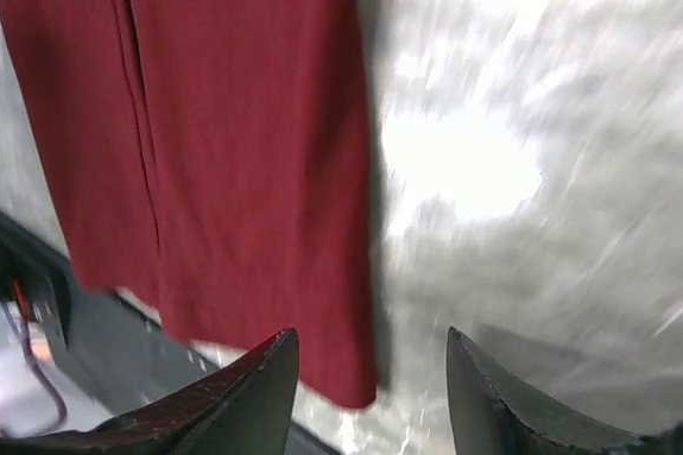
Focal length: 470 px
Depth estimate for the maroon cloth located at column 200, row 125, please. Round it. 7 inches
Relative to the hand, does the maroon cloth fall on the left or right? left
